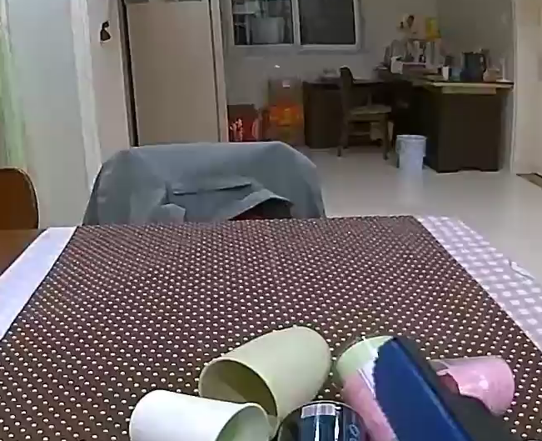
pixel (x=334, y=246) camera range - 0.787 meters
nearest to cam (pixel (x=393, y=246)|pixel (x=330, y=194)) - pixel (x=393, y=246)
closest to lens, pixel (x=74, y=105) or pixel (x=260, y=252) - pixel (x=260, y=252)
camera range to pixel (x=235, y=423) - 0.352 meters
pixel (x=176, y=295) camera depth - 0.636 meters
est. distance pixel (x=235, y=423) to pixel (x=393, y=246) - 0.489 meters
